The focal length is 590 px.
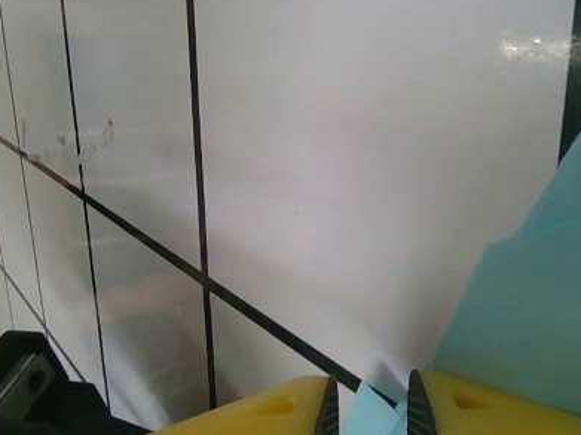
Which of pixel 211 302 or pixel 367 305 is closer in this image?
pixel 367 305

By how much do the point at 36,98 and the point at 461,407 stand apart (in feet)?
0.813

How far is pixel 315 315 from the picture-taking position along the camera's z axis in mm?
121

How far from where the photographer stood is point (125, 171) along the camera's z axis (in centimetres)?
19.6

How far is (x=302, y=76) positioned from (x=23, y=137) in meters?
0.239

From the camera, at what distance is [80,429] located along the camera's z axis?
0.146 m

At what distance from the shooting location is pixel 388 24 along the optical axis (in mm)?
88

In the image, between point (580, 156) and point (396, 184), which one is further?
point (396, 184)

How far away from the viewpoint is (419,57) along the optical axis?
84 millimetres

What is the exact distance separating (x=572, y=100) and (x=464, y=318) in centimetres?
3.7

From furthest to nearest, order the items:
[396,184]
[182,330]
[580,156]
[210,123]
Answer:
[182,330] > [210,123] > [396,184] > [580,156]

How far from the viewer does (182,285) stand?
175 mm

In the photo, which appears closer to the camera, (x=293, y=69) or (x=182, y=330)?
(x=293, y=69)

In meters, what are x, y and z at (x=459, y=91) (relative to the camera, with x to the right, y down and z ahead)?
(0.024, -0.018, 0.079)

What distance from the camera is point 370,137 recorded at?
0.317 feet

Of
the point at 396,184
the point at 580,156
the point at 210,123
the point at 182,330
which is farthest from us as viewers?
the point at 182,330

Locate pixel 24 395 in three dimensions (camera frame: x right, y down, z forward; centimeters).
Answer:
(-7.1, 4.8, 16.9)

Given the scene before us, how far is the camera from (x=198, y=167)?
0.152 metres

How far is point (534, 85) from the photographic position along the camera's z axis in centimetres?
7.0

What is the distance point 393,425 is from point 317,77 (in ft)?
0.210

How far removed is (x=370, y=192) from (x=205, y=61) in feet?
0.197

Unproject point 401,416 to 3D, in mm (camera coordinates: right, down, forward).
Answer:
(20, 35, 103)

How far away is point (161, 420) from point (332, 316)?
0.123 m
